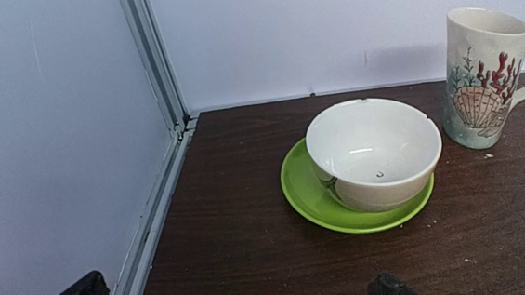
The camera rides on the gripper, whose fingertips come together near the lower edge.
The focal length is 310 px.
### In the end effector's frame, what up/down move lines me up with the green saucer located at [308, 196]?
down by 8.5 centimeters

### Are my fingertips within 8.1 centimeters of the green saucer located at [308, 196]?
no

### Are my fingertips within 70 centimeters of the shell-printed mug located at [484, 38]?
yes

